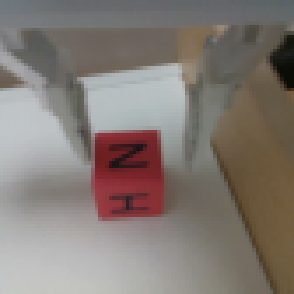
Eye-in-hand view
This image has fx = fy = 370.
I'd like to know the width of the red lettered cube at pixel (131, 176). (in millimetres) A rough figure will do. ~32 mm
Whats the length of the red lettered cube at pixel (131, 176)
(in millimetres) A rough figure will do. ~45 mm
